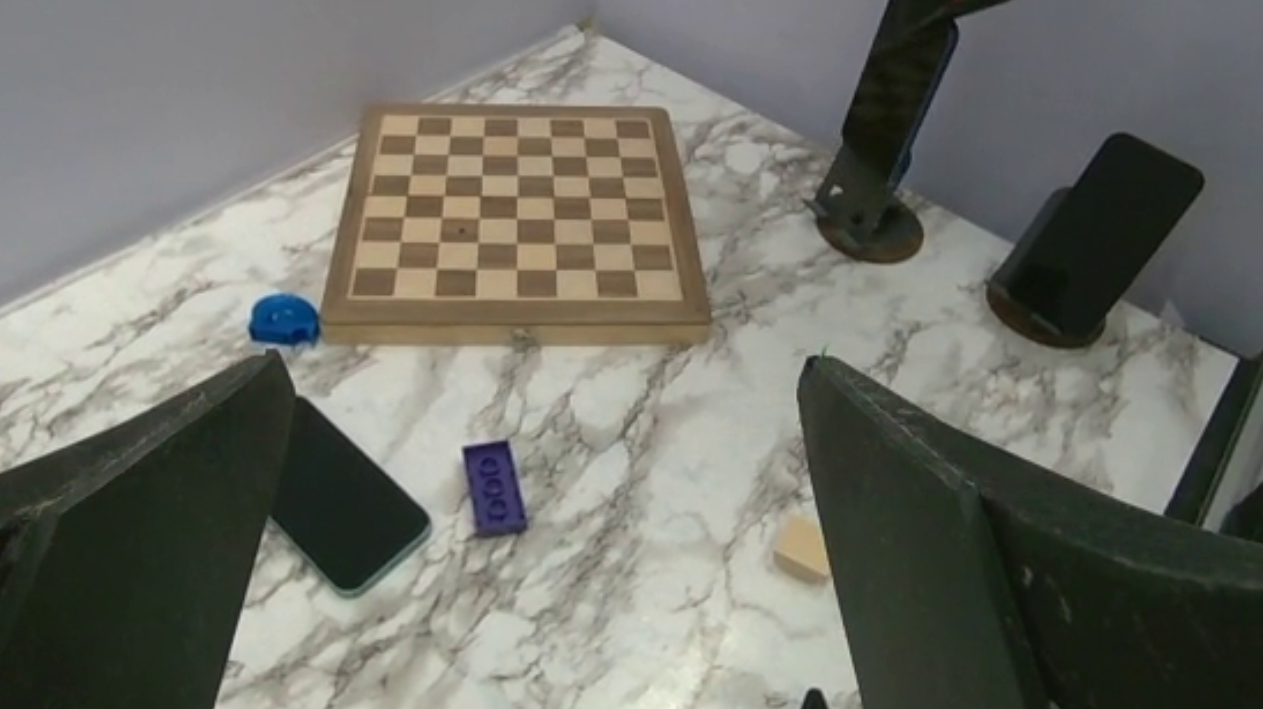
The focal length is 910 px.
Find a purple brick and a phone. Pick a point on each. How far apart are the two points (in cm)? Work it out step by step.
Purple brick: at (499, 516), depth ≈ 56.4 cm
Phone: at (352, 520), depth ≈ 55.8 cm
Difference in the image plane ≈ 9.1 cm
Depth difference = 56.4 - 55.8 = 0.6 cm
Straight-line distance = sqrt(difference in the image plane^2 + depth difference^2) = sqrt(9.1^2 + 0.6^2) = 9.1 cm
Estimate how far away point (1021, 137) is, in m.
0.801
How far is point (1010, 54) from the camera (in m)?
0.772
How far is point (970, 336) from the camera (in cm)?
71.6
